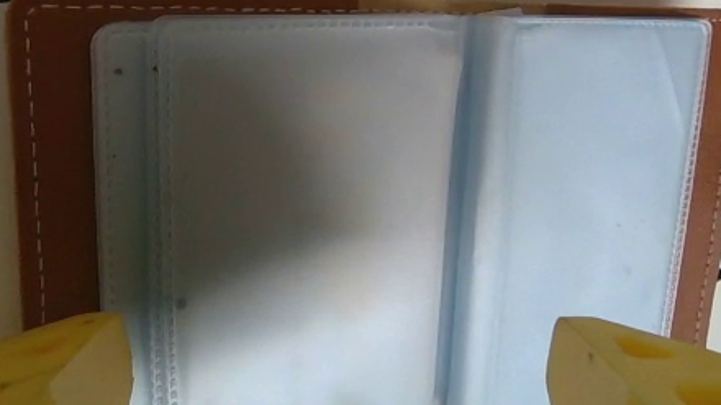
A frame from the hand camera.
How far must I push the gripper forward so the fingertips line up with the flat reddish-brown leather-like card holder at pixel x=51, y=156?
1.2 cm
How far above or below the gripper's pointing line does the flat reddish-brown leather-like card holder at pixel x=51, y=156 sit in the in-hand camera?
up by 2.5 cm
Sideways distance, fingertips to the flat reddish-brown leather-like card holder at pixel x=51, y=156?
left by 4.2 cm
